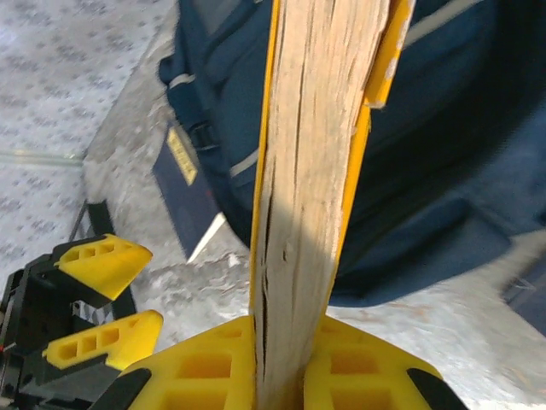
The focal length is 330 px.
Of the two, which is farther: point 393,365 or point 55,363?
point 55,363

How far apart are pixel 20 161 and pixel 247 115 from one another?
78.8 centimetres

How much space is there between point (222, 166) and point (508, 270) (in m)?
0.27

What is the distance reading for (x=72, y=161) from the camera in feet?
2.94

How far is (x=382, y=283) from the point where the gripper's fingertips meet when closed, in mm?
148

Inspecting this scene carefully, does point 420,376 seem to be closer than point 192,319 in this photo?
Yes

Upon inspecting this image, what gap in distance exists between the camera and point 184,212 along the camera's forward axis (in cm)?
49.9

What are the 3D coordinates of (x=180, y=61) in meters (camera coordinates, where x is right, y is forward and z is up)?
(-0.121, 0.427, 0.186)

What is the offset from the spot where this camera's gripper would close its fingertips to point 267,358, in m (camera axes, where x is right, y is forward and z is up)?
(-0.002, -0.028, 0.005)

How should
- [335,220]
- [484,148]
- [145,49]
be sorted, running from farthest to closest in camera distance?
[145,49]
[484,148]
[335,220]

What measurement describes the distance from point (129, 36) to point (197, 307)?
49.2 centimetres

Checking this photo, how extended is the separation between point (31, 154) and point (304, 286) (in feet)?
3.28

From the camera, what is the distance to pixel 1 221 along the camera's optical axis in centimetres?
75.5

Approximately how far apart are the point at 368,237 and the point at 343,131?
0.562ft

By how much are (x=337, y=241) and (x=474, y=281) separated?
22.8cm

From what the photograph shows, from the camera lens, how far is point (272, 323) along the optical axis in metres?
0.06

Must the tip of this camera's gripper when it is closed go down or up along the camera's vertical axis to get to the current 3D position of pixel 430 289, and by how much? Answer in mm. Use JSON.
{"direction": "down", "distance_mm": 31}

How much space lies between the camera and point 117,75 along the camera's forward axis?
0.68 metres

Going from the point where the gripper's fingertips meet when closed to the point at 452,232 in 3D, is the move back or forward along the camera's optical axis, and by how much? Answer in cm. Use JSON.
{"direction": "forward", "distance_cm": 9.6}

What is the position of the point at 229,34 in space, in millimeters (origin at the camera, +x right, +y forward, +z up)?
(-48, 353, 182)

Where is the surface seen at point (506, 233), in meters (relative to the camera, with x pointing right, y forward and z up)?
(0.132, 0.188, -0.016)

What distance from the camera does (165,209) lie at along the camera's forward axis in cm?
56.3

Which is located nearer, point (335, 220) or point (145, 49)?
point (335, 220)

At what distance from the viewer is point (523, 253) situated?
0.718 feet

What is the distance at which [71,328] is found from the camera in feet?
0.82

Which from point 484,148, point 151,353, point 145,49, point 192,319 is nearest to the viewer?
point 484,148

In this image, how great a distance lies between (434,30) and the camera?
0.20 m
